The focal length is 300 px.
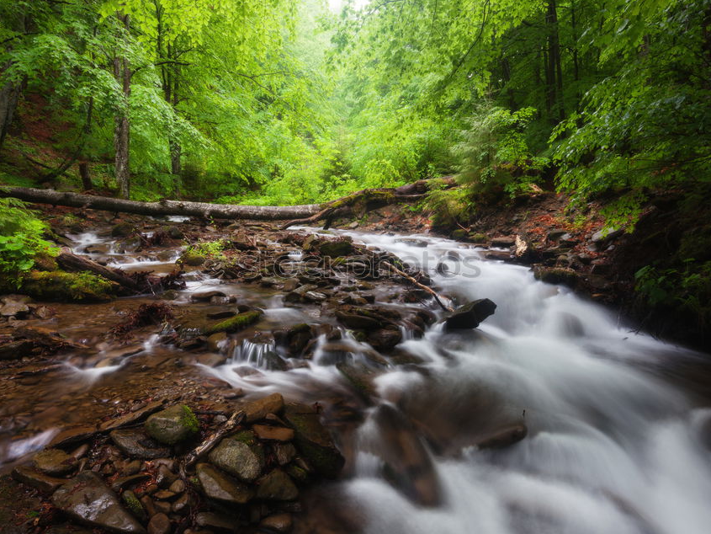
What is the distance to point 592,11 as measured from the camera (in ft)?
28.5

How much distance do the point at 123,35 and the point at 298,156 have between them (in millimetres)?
7542

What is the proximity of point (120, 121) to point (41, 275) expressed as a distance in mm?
7708

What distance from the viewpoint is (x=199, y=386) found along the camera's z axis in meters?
2.56

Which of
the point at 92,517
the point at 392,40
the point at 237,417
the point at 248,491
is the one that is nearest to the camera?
the point at 92,517

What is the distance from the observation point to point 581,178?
376 centimetres

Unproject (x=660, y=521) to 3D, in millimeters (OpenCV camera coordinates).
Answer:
(2156, 1813, 2257)

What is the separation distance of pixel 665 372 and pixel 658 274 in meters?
1.19

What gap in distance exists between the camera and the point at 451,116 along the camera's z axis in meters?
8.23

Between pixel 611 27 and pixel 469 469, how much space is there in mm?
4620

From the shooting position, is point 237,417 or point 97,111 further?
point 97,111

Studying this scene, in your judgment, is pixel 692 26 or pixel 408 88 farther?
pixel 408 88

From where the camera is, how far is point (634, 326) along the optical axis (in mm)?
4354

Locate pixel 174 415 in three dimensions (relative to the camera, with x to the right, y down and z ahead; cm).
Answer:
(-127, 103, 199)

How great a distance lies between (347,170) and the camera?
18232 mm

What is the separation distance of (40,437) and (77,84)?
32.3 feet

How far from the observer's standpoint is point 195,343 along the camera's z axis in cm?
323

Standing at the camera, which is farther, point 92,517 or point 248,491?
point 248,491

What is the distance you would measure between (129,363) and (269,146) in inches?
387

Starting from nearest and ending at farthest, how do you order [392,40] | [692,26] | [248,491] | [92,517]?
[92,517] → [248,491] → [692,26] → [392,40]

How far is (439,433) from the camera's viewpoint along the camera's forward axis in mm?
2788

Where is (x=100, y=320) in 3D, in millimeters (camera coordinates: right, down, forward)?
(-3221, 674, 3558)

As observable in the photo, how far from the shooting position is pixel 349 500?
204 cm
